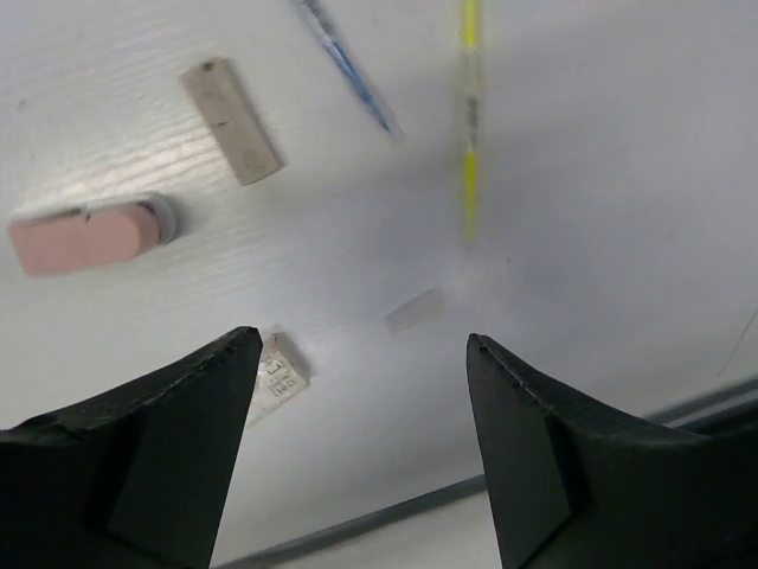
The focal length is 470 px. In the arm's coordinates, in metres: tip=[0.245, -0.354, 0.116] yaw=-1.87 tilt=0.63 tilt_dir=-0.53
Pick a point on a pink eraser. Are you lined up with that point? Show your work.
Pink eraser: pixel (53, 245)
Where the gripper would land if lowered straight down: (336, 268)
Offset right in the picture ~ -0.121 m
Offset up in the picture ~ 0.020 m
Picture right, in the arm's axes = (cos(yaw), sin(yaw)) = (cos(-1.87), sin(-1.87)) = (-0.295, -0.956)
Picture up, in the arm's axes = (-sin(yaw), cos(yaw)) = (0.956, -0.295)
Move = offset right * picture right + offset up * picture up = -0.121 * (-0.295, -0.956) + 0.020 * (0.956, -0.295) = (0.055, 0.110) m
Target = tip + move = (0.245, -0.354) + (0.055, 0.110) = (0.300, -0.244) m
Length of the move = sqrt(0.055**2 + 0.110**2) = 0.123 m
Lined up (within 0.02 m)? 0.123 >= 0.02, so no
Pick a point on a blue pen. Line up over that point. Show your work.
Blue pen: pixel (329, 42)
Where the gripper would land if lowered straight down: (336, 268)
Offset right in the picture ~ -0.002 m
Offset up in the picture ~ 0.108 m
Picture right, in the arm's axes = (cos(yaw), sin(yaw)) = (cos(-1.87), sin(-1.87)) = (-0.295, -0.956)
Picture up, in the arm's axes = (-sin(yaw), cos(yaw)) = (0.956, -0.295)
Move = offset right * picture right + offset up * picture up = -0.002 * (-0.295, -0.956) + 0.108 * (0.956, -0.295) = (0.104, -0.030) m
Target = tip + move = (0.245, -0.354) + (0.104, -0.030) = (0.349, -0.384) m
Length of the move = sqrt(0.104**2 + (-0.030)**2) = 0.108 m
Lined up before moving (within 0.02 m)? 0.108 >= 0.02, so no
